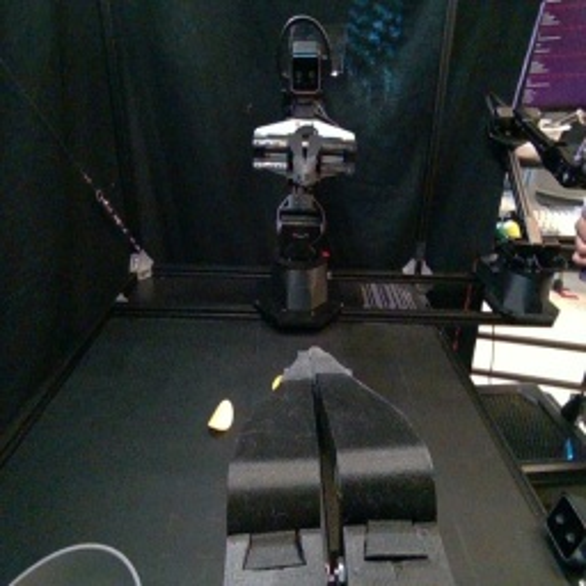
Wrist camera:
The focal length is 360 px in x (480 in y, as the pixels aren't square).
**In this picture, how far from the camera is the surface at (381, 248)?**
About 41in from the camera.

**Calculate the distance from the surface at (461, 83) to the surface at (426, 44).**
That's roughly 5in.

**What depth does the camera see the surface at (385, 236) at?**
Roughly 41in.

**At what distance from the camera does the surface at (426, 44) appear?**
It's roughly 35in from the lens.

**How far away from the viewer does the surface at (122, 19) sit?**
Around 36in.

**Check whether the distance from the camera to the surface at (461, 83) is below 30in. Write 1 for yes and 0 for no.**
0

**Depth of the surface at (136, 90) from the viewer?**
About 38in.

**Work out how far the surface at (472, 99) is from the camera's viewpoint.**
Depth: 36in.

